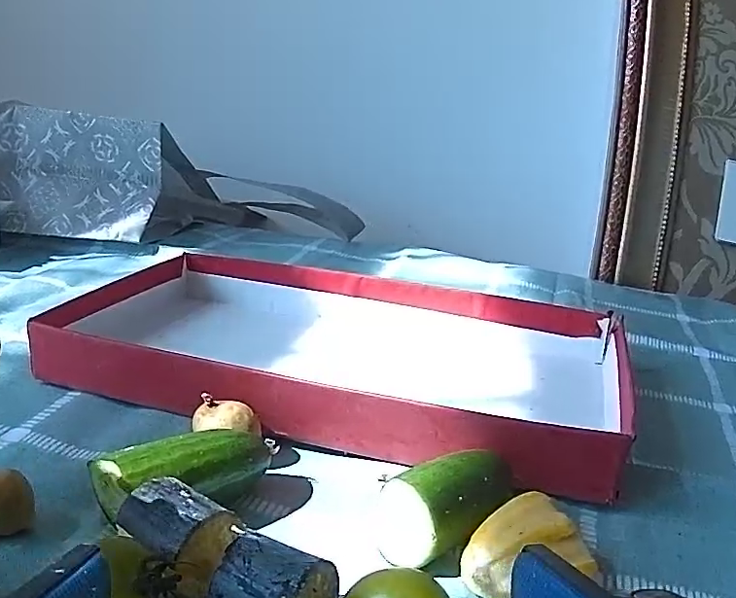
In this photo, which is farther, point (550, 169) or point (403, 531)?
point (550, 169)

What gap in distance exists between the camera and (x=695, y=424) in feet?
1.32

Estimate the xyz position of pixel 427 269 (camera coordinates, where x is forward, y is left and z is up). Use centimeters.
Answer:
(66.8, -5.4, 2.7)

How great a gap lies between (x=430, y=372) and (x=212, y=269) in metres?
0.19

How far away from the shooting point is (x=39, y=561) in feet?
0.76

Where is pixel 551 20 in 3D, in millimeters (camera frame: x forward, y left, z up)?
(792, -217, 328)

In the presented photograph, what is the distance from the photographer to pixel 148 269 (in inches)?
19.02

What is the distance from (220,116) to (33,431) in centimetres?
67.5

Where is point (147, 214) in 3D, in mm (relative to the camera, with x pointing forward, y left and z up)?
(641, 199, 80)

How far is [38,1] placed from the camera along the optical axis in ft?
3.11

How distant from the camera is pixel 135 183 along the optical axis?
25.52 inches

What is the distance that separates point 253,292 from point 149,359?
18.2 cm

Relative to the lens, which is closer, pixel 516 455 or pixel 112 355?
pixel 516 455

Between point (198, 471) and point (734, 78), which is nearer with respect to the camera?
point (198, 471)

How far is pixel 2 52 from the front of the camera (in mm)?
984

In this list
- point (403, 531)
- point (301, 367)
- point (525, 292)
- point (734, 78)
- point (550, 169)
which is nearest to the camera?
point (403, 531)

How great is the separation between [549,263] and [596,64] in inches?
9.63

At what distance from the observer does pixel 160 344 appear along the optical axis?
0.43m

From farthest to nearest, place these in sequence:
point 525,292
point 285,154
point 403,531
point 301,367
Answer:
1. point 285,154
2. point 525,292
3. point 301,367
4. point 403,531

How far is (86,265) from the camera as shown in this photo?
59.6cm

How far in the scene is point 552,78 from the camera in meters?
0.81

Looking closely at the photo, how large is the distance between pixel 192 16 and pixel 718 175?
0.68 metres

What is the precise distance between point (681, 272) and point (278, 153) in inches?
20.02
